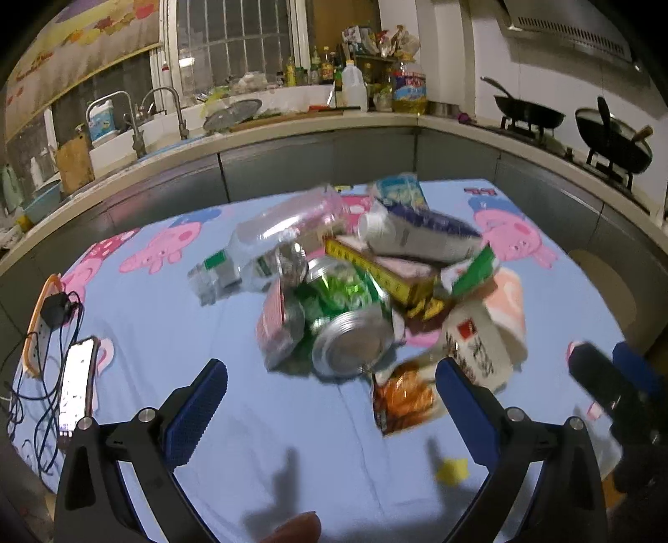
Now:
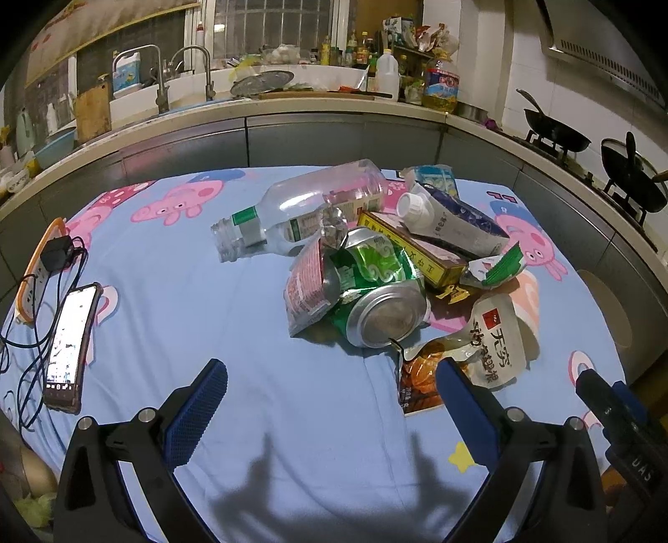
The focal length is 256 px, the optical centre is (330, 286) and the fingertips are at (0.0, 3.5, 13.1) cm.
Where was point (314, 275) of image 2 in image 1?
[276, 313]
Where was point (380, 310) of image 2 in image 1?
[343, 340]
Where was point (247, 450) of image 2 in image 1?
[236, 481]
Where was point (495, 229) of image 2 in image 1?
[465, 231]
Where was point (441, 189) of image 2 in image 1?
[405, 200]
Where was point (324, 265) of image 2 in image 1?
[285, 302]
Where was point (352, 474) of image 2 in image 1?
[336, 498]
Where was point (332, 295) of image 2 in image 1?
[296, 330]
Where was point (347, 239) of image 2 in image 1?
[308, 273]
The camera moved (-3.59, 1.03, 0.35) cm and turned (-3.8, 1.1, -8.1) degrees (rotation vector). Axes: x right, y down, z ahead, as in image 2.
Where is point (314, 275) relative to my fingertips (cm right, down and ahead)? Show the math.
Same point in image 1: (276, 313)
Lens distortion: small
With the camera's turn undone = (276, 313) rotated by (3.8, -1.1, 8.1) degrees = (269, 288)
Parallax in x = 269 − 314 = -45 px
Pixels from centre = 269 − 330 = -61 px
Depth = (focal length × move right − pixels from centre × move ahead) ÷ parallax = (256 × (-3.59) − (-61) × 0.35) ÷ (-45) = (-919.04 − (-21.35)) ÷ (-45) = -897.69 ÷ (-45) = 19.9 cm
Right of the camera = (x − centre x) × depth ÷ focal length = (314 − 330) × 19.9 ÷ 256 = -1.2 cm
Down from the camera = (y − centre y) × depth ÷ focal length = (275 − 286) × 19.9 ÷ 256 = -0.9 cm
From the fingertips = (right, down, depth) − fingertips = (-1.2, -0.9, 19.9) − (0.0, 3.5, 13.1) = (-1.2, -4.4, 6.8) cm
Would closing now pinch that exact spot? no
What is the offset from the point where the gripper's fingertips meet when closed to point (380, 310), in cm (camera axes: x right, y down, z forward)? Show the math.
Same point in image 1: (343, 340)
Lens distortion: small
With the camera's turn undone = (343, 340) rotated by (3.8, -1.1, 8.1) degrees = (332, 323)
Parallax in x = 332 − 380 = -48 px
Pixels from centre = 332 − 330 = 2 px
Depth = (focal length × move right − pixels from centre × move ahead) ÷ parallax = (256 × (-3.59) − 2 × 0.35) ÷ (-48) = (-919.04 − 0.7) ÷ (-48) = -919.74 ÷ (-48) = 19.2 cm
Right of the camera = (x − centre x) × depth ÷ focal length = (380 − 330) × 19.2 ÷ 256 = 3.8 cm
Down from the camera = (y − centre y) × depth ÷ focal length = (310 − 286) × 19.2 ÷ 256 = 1.8 cm
From the fingertips = (right, down, depth) − fingertips = (3.8, 1.8, 19.2) − (0.0, 3.5, 13.1) = (3.8, -1.7, 6.1) cm
Would closing now pinch that exact spot? no
